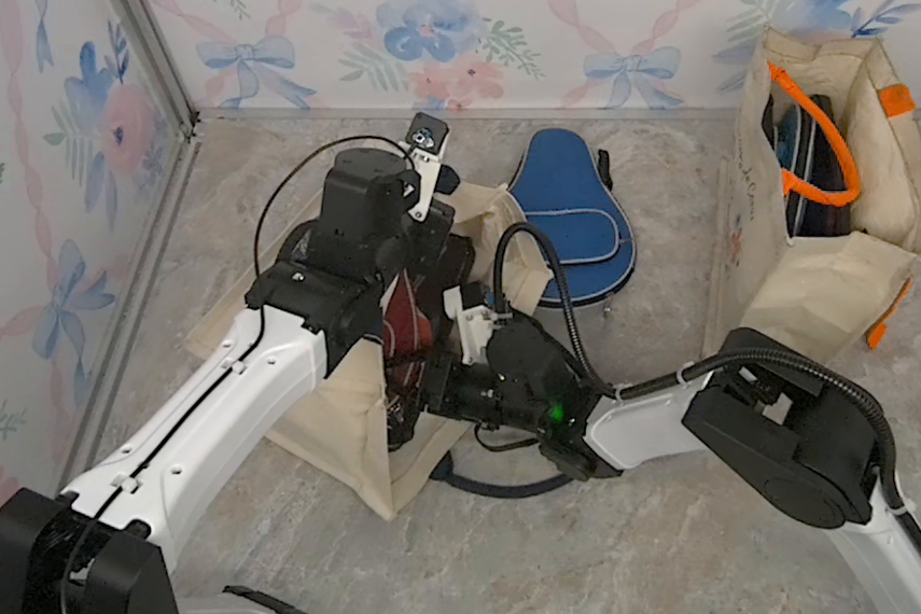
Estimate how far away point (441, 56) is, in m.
1.186
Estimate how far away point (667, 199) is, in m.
1.135
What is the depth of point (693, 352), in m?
0.983
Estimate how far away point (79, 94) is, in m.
0.996
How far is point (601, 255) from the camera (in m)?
1.019
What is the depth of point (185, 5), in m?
1.114
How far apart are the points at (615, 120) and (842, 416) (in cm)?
72.4
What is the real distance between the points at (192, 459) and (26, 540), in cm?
8.6
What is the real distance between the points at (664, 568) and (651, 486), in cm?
8.4
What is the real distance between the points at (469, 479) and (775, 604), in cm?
33.7
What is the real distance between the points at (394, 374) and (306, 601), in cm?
23.9
